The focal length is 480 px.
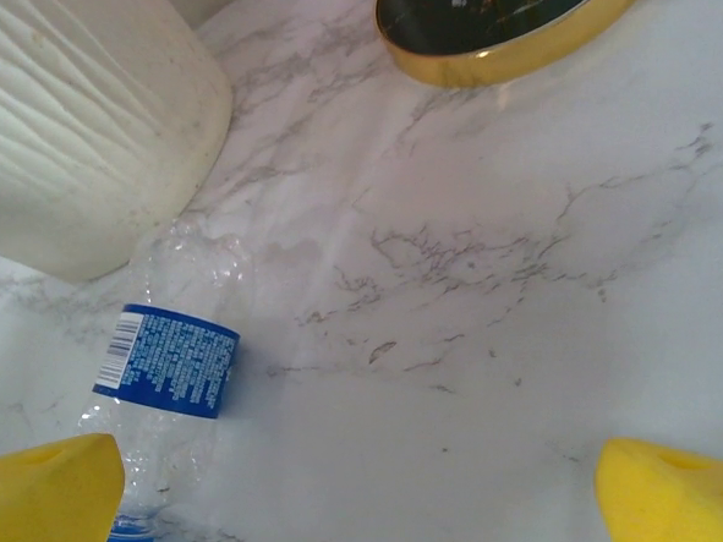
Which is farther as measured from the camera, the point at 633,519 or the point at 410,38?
the point at 410,38

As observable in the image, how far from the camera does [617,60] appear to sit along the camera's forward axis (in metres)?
0.221

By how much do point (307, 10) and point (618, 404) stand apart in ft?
1.171

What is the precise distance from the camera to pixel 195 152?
0.324 m

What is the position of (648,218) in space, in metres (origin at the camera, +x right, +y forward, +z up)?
(0.109, 0.183, 0.020)

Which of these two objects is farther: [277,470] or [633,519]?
[277,470]

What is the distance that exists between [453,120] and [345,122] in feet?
0.237

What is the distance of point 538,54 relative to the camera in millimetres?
234

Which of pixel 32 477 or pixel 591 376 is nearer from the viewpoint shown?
pixel 32 477

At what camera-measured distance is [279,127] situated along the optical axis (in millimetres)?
326

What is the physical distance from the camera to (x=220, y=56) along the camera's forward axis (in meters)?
0.416

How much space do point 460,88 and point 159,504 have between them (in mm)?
252

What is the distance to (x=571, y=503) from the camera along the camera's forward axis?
154 millimetres

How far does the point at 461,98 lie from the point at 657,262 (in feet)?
0.435

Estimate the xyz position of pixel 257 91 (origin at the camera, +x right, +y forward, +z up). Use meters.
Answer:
(-0.078, 0.361, 0.135)

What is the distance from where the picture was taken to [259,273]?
10.68 inches

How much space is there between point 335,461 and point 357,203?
0.428ft

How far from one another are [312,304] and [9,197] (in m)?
0.188

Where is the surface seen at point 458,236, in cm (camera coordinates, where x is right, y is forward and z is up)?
(4.4, 22.0, 1.6)

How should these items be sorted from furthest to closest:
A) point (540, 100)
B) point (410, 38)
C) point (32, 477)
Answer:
point (410, 38) → point (540, 100) → point (32, 477)

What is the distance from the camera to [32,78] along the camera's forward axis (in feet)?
0.773

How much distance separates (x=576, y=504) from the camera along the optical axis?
6.04 inches

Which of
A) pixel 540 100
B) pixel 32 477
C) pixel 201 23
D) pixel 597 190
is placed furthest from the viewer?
pixel 201 23
